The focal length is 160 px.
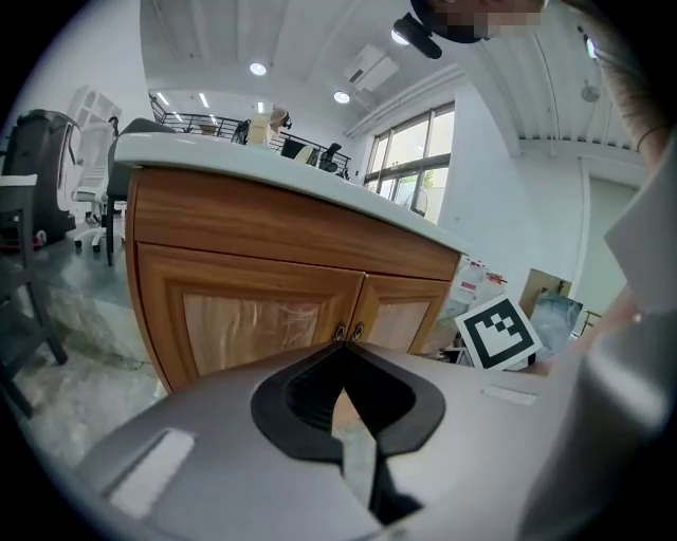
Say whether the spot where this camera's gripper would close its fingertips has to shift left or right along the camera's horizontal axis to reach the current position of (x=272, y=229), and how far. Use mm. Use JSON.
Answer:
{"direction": "left", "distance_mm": 73}

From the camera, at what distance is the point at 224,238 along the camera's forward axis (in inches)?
5.10

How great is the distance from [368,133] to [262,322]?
22.862 ft

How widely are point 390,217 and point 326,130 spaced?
7125mm

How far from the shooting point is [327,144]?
17.338 ft

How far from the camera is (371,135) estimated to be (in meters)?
4.891

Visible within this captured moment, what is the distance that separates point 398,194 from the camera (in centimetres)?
391.9

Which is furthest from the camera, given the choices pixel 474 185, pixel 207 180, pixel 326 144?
pixel 326 144

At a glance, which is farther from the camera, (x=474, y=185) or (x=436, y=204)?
(x=436, y=204)

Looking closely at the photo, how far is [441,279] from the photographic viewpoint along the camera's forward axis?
0.318 m

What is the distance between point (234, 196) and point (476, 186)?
319.9cm

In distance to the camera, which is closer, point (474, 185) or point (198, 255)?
point (198, 255)

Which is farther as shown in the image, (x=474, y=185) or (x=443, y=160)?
(x=443, y=160)

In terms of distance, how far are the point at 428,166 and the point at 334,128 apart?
4349mm

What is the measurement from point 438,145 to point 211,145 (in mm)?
4608

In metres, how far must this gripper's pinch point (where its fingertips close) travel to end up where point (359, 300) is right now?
0.115

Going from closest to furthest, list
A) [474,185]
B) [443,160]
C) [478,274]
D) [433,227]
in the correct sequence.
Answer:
[433,227] → [478,274] → [474,185] → [443,160]

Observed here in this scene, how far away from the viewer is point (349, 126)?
17.122 ft

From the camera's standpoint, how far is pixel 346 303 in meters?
0.216

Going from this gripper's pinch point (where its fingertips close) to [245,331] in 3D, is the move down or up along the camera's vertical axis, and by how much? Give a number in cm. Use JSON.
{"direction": "down", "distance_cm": 2.9}

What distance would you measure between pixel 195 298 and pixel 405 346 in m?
0.400

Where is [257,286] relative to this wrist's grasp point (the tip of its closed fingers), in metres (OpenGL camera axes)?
(-0.096, 0.029, -0.049)

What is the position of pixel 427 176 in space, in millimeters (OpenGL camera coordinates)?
(2074, 2043, -3156)

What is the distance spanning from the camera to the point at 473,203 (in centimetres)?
201.3

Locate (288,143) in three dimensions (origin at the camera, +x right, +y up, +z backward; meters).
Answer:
(-0.485, 1.158, -1.262)

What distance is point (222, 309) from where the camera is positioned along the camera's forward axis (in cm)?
15.1

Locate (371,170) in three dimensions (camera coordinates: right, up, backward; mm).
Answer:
(1148, 3292, -5047)
